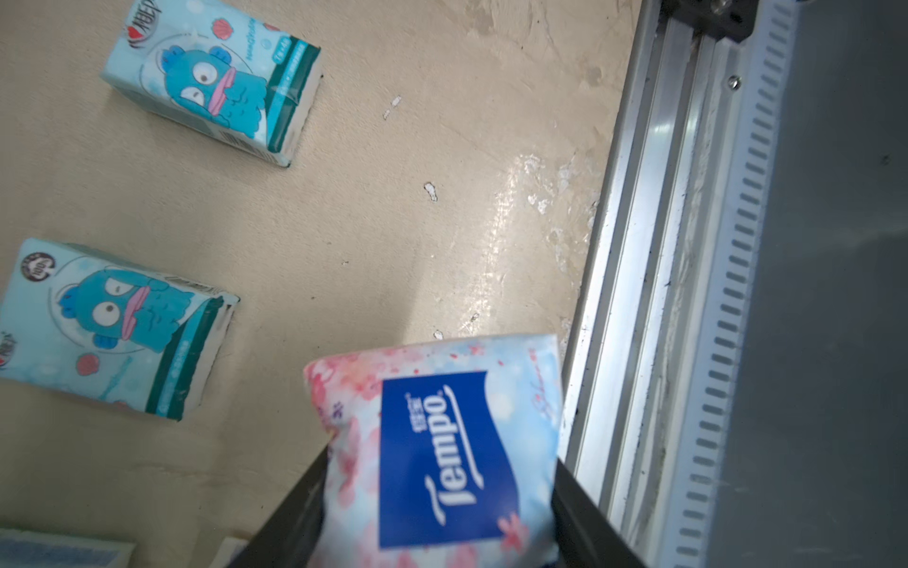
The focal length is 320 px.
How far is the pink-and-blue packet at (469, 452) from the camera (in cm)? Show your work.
Real span ≈ 5.3 cm
Edge pixels: (329, 456), (556, 450)
Span in the image = √((556 − 329)² + (456 − 450)²) = 227 px
Depth = focal length × real span ÷ span in the image = 320 × 5.3 ÷ 227 = 7.5 cm
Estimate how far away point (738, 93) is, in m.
0.23
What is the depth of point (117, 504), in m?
0.14
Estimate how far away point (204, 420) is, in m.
0.15
